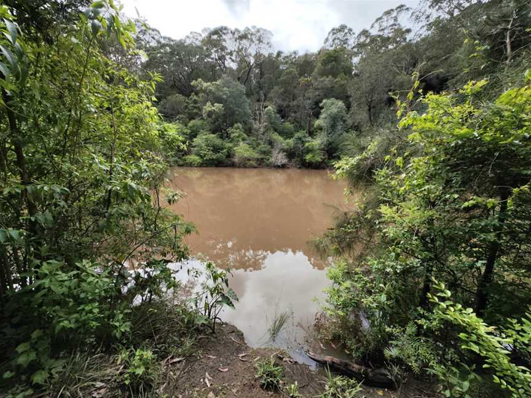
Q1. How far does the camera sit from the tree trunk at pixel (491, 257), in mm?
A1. 2388 mm.

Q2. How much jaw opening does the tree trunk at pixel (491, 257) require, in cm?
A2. 9.7 cm.

